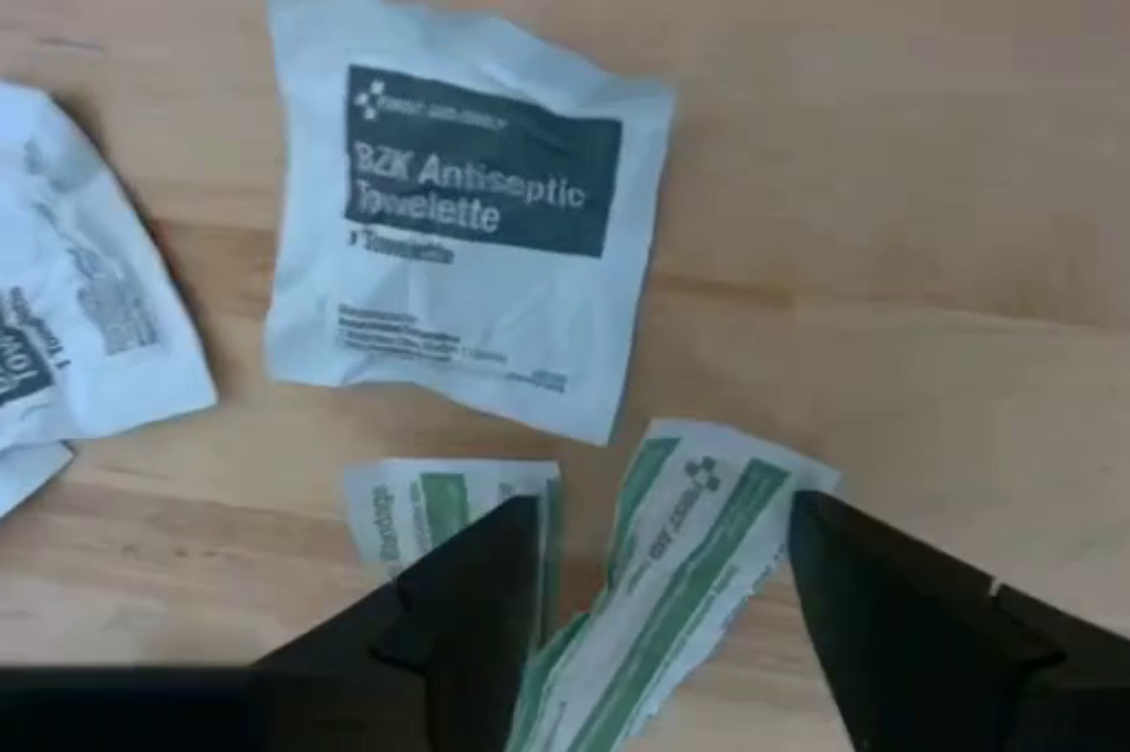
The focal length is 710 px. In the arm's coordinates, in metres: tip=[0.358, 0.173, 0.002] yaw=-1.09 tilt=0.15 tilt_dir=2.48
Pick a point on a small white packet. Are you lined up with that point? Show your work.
Small white packet: at (417, 496)
Going straight down, the gripper lands at: (656, 518)
Offset right in the picture ≈ -0.038 m
Offset up in the picture ≈ 0.001 m
Picture right, in the arm's axes = (cos(yaw), sin(yaw)) = (cos(-1.09), sin(-1.09)) = (0.462, -0.887)
Picture up, in the arm's axes = (-sin(yaw), cos(yaw)) = (0.887, 0.462)
Move = offset right × picture right + offset up × picture up = -0.038 × (0.462, -0.887) + 0.001 × (0.887, 0.462) = (-0.017, 0.034) m
New position = tip + move = (0.358, 0.173) + (-0.017, 0.034) = (0.341, 0.207) m
Distance to move = √((-0.017)² + 0.034²) = 0.038 m
Lined up (within 0.02 m)? 0.038 ≥ 0.02, so no
